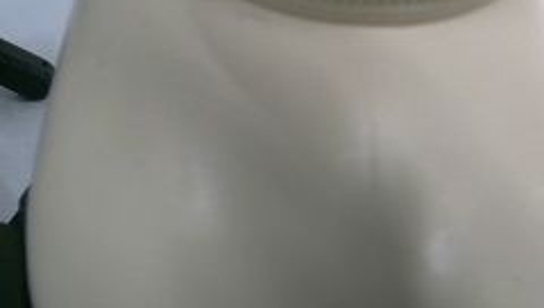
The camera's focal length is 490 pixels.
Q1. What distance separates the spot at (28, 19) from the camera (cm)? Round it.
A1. 27 cm

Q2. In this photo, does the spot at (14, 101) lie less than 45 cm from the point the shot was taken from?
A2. yes

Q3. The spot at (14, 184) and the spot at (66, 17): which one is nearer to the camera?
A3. the spot at (14, 184)

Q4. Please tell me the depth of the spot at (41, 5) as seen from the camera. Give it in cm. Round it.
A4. 28 cm

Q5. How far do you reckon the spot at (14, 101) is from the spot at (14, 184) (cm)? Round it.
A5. 5 cm

